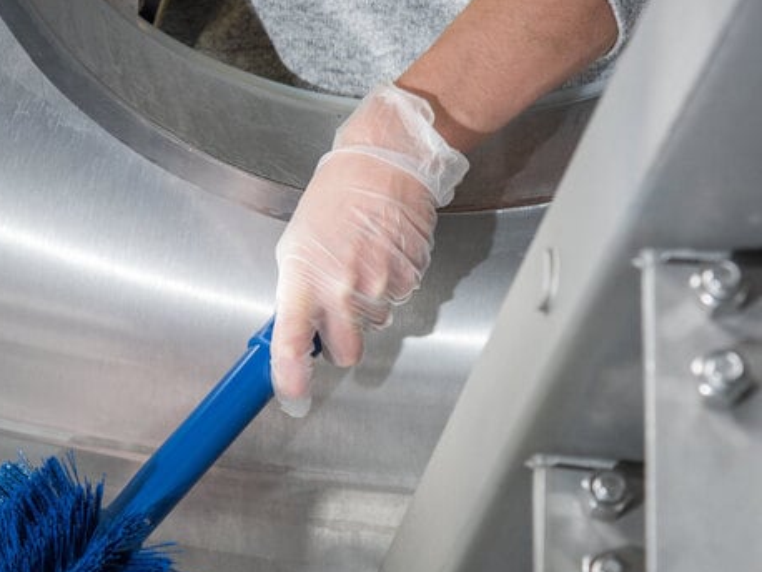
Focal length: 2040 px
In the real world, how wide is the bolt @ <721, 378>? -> 2.4cm
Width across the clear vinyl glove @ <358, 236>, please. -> 8.1cm
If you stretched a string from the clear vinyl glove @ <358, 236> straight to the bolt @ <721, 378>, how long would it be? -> 38.6cm
